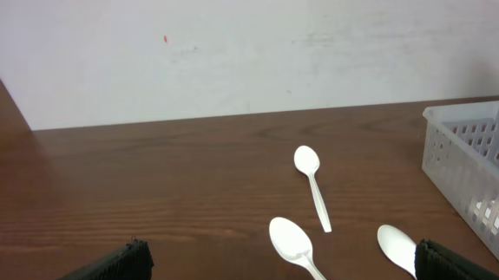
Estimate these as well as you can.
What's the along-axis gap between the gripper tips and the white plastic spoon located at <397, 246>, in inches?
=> 5.8
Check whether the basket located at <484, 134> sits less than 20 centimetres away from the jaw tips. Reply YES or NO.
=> NO
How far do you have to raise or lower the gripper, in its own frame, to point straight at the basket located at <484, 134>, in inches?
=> 2.7 down
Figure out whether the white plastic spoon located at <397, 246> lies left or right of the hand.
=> right
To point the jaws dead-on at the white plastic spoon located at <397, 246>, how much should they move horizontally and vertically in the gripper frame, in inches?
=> 4.8 to the right, then 5.4 down
